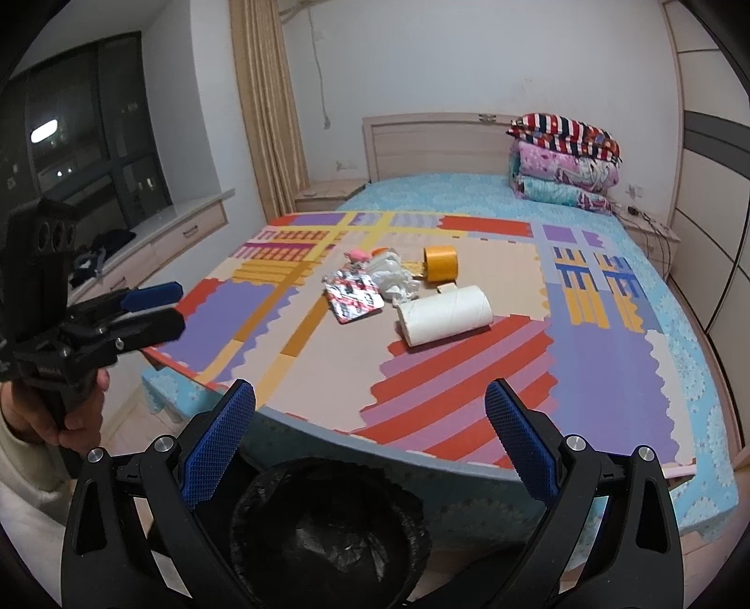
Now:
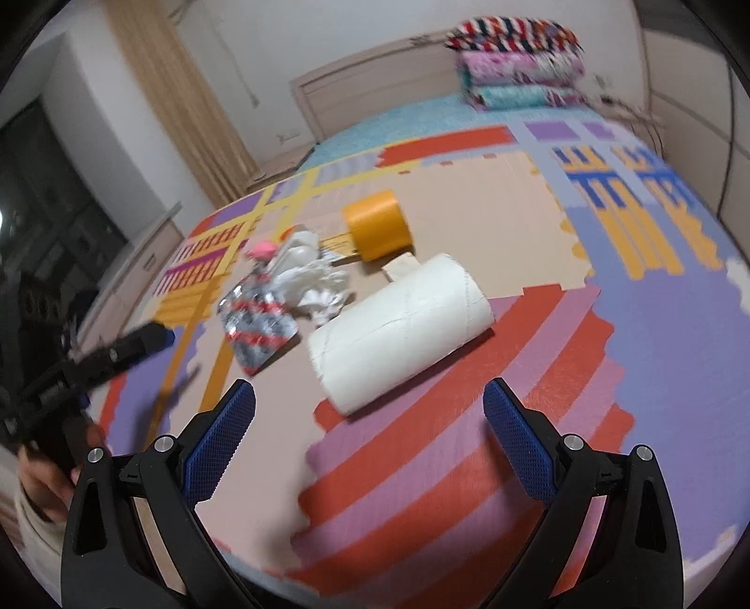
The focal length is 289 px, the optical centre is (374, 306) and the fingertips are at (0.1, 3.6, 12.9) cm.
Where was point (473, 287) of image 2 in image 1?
[486, 302]
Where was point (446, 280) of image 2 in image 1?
[474, 296]
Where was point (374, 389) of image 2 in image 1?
[430, 336]
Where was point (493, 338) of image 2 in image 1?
[489, 331]
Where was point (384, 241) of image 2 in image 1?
[443, 273]
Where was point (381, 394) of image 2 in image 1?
[431, 341]
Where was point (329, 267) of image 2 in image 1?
[410, 277]
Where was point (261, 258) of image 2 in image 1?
[357, 259]
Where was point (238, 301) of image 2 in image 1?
[341, 279]
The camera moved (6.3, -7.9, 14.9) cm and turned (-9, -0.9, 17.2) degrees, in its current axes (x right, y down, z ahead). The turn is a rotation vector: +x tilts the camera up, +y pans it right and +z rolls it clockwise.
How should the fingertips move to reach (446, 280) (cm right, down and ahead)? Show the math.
Match in image 1: (474, 296)
Lens distortion: small
Without the rotation = (474, 296) rotated by (9, 0.9, -17.2) degrees = (467, 219)
Disparity in y = 219 - 280 = -61 px
Pixels from centre = 219 - 306 = -87 px
Depth = (focal length * move down - pixels from centre * move ahead) / disparity = (289 * (-7.9) - (-87) * 14.9) / (-61) = (-2283.1 - (-1296.3)) / (-61) = -986.8 / (-61) = 16.2 cm
Right of the camera = (x - centre x) * depth / focal length = (446 - 374) * 16.2 / 289 = 4.0 cm
Down from the camera = (y - centre y) * depth / focal length = (280 - 306) * 16.2 / 289 = -1.5 cm
Offset = (right, down, depth) - fingertips = (4.0, -1.5, 16.2) - (0.1, 3.6, 12.9) = (3.9, -5.1, 3.3) cm
Between the fingers? no
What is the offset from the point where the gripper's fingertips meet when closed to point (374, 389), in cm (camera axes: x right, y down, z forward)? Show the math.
Match in image 1: (430, 336)
Lens distortion: small
Without the rotation = (430, 336) rotated by (9, 0.9, -17.2) degrees = (434, 273)
Disparity in y = 273 - 389 = -116 px
Pixels from centre = 273 - 306 = -33 px
Depth = (focal length * move down - pixels from centre * move ahead) / disparity = (289 * (-7.9) - (-33) * 14.9) / (-116) = (-2283.1 - (-491.7)) / (-116) = -1791.4 / (-116) = 15.4 cm
Right of the camera ≈ 0.0 cm
Down from the camera ≈ 4.6 cm
Offset = (right, down, depth) - fingertips = (0.0, 4.6, 15.4) - (0.1, 3.6, 12.9) = (-0.1, 1.0, 2.5) cm
Between the fingers? no
